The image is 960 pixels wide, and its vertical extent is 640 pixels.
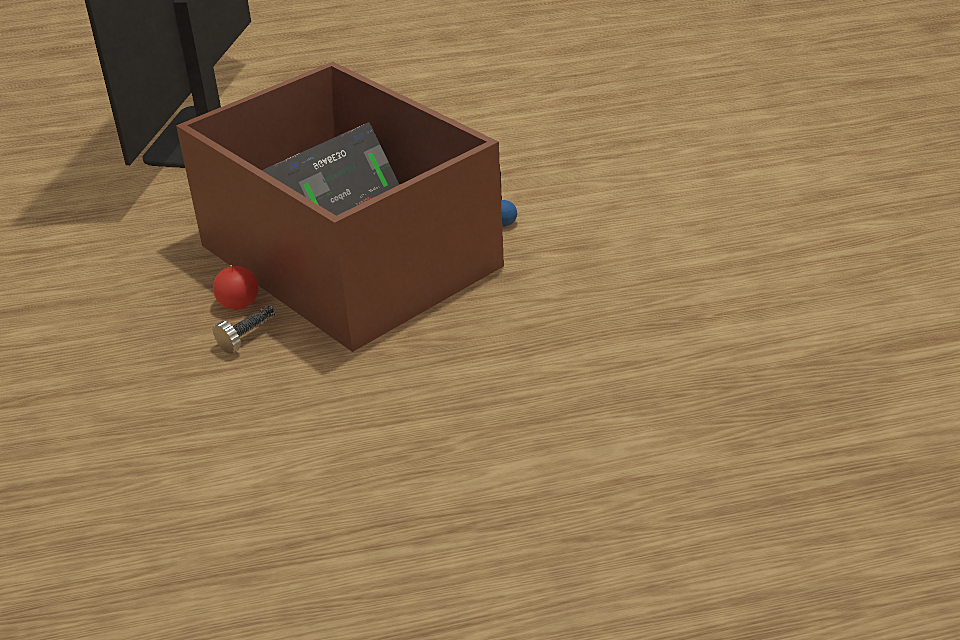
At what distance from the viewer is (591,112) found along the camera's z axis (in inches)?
91.88

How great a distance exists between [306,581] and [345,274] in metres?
0.45

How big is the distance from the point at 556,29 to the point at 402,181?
778 millimetres

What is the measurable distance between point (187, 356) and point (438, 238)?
0.40m

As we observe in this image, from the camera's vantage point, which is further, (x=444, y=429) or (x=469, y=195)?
(x=469, y=195)

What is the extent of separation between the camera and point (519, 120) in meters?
2.32

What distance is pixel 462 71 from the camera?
8.197 ft

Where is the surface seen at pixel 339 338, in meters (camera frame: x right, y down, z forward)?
(-0.203, 0.027, 1.797)

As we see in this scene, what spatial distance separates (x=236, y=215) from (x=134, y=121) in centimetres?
30.4

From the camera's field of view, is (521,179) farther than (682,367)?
Yes

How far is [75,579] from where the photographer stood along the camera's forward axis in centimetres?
146.3

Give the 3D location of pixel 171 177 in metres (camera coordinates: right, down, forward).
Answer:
(-0.549, -0.254, 2.211)

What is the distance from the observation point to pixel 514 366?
5.714ft

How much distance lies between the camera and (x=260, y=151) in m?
2.01

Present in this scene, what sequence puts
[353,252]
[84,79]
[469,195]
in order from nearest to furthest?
[353,252] < [469,195] < [84,79]

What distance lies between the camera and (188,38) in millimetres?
2167

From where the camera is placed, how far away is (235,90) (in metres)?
2.48
